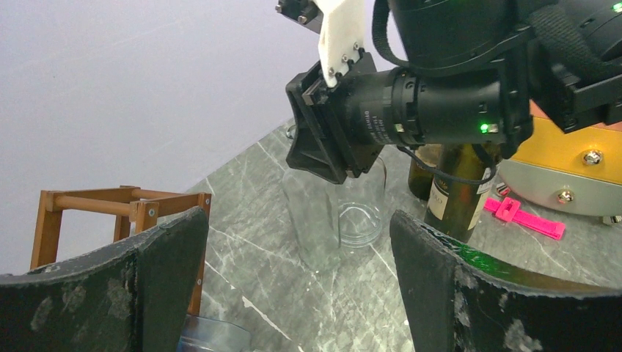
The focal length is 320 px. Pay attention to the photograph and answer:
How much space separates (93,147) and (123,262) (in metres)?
0.519

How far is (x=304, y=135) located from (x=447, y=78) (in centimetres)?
12.5

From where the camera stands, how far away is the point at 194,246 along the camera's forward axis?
132 mm

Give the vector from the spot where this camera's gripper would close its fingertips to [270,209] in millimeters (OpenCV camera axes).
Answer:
(-69, 42, 448)

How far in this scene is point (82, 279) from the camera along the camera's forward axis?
0.066 metres

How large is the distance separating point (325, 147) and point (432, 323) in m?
0.172

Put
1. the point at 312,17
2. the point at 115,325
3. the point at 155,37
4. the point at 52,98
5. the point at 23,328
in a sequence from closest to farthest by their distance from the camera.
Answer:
the point at 23,328, the point at 115,325, the point at 312,17, the point at 52,98, the point at 155,37

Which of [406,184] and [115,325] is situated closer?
[115,325]

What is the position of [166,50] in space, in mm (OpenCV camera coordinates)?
(-241, -214, 526)

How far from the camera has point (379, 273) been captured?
480 millimetres

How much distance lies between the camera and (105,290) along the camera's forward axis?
72mm

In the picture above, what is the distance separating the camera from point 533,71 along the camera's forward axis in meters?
0.183

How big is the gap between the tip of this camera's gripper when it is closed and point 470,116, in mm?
124

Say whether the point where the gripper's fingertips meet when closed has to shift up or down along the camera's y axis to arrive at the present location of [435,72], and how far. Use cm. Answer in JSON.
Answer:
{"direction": "up", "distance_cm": 7.8}

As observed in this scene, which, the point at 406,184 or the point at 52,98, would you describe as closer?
the point at 52,98

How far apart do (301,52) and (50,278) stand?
2.521ft

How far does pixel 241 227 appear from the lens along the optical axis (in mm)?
571

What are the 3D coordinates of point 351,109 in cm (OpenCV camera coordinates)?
(3.1, -5.1, 23.8)

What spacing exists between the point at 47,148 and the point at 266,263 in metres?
0.366

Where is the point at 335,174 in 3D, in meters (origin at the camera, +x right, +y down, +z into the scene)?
(0.022, -0.003, 0.275)

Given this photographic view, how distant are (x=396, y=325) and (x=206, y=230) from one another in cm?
36.5

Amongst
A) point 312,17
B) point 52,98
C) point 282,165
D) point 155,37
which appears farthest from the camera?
point 282,165

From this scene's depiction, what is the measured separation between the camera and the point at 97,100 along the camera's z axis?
481 mm

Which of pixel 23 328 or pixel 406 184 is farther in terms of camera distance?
pixel 406 184

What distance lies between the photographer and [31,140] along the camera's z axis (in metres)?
0.439

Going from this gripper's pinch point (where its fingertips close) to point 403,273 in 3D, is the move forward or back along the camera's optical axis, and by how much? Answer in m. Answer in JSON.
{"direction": "back", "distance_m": 0.019}

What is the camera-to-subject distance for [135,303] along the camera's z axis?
85mm
